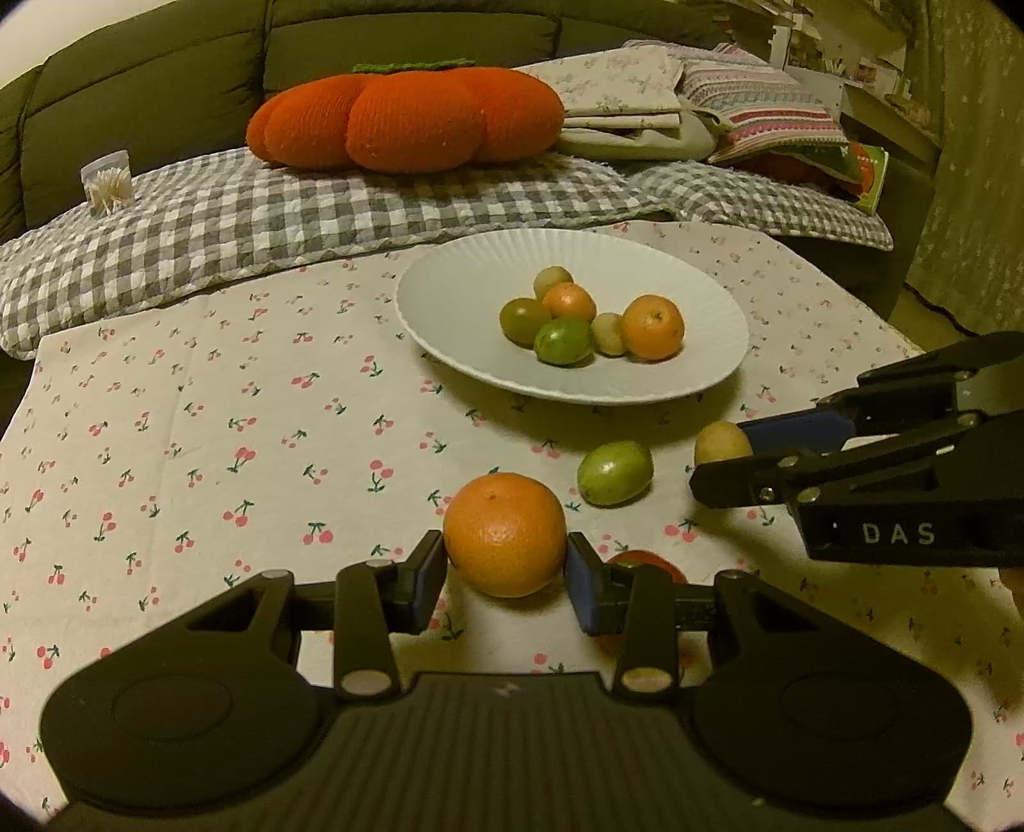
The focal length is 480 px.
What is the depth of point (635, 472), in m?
0.20
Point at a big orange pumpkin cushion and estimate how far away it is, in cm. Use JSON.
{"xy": [403, 122], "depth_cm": 34.8}
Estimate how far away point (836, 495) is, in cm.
10.3
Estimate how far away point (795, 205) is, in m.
0.56
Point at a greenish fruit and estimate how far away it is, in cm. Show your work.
Pixel: (616, 472)
Edge pixels: (577, 482), (652, 464)
Span in the image = √((652 - 577)² + (482 - 464)²) = 77 px
Actual span ≈ 3.4 cm
Distance from the camera = focal length × actual span / span in the image = 480 × 3.4 / 77 = 21.2 cm
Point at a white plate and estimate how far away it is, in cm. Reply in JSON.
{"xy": [453, 293], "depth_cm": 29.4}
